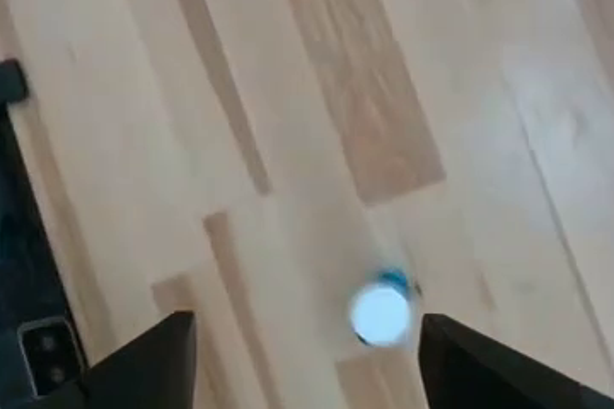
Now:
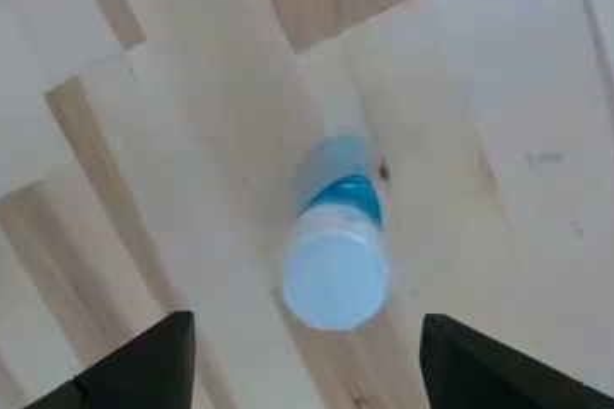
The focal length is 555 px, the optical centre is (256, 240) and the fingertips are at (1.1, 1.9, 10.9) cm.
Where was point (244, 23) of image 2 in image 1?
[335, 188]
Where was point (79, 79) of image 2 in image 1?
[226, 213]
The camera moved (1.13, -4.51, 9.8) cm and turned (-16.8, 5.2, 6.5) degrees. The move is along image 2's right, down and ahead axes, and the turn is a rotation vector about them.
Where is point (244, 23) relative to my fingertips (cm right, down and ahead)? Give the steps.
Same point in image 1: (335, 188)
Lens distortion: small
Corrected for the turn = (335, 188) rotated by (16.8, -5.2, -6.5) degrees = (271, 9)
Shift in x = 271 - 244 = 27 px
Pixels from centre = 271 - 256 = 15 px
Depth = (focal length × move right - pixels from centre × move ahead) / shift = (555 × 1.13 - 15 × 9.8) / 27 = (627.15 - 147) / 27 = 480.15 / 27 = 17.8 cm
Right of the camera = (x - centre x) × depth / focal length = (244 - 256) × 17.8 / 555 = -0.4 cm
Down from the camera = (y - centre y) × depth / focal length = (23 - 240) × 17.8 / 555 = -7.0 cm
Offset = (right, down, depth) - fingertips = (-0.4, -7.0, 17.8) - (1.1, 1.9, 10.9) = (-1.5, -8.9, 6.9) cm
Is that point where the fingertips would close? no
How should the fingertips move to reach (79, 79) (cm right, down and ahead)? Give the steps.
Same point in image 1: (226, 213)
Lens distortion: small
Corrected for the turn = (226, 213) rotated by (16.8, -5.2, -6.5) degrees = (159, 49)
Shift in x = 159 - 79 = 80 px
Pixels from centre = 159 - 256 = -97 px
Depth = (focal length × move right - pixels from centre × move ahead) / shift = (555 × 1.13 - (-97) × 9.8) / 80 = (627.15 - (-950.6)) / 80 = 1577.75 / 80 = 19.7 cm
Right of the camera = (x - centre x) × depth / focal length = (79 - 256) × 19.7 / 555 = -6.3 cm
Down from the camera = (y - centre y) × depth / focal length = (79 - 240) × 19.7 / 555 = -5.7 cm
Offset = (right, down, depth) - fingertips = (-6.3, -5.7, 19.7) - (1.1, 1.9, 10.9) = (-7.4, -7.6, 8.8) cm
Is that point where the fingertips would close? no
